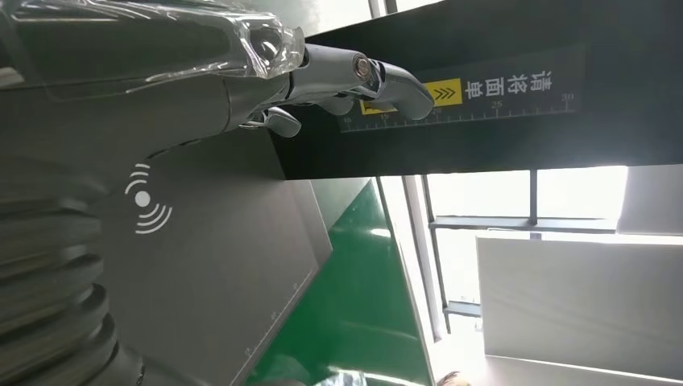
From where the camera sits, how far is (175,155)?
10.24 inches

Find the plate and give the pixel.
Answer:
(217, 242)
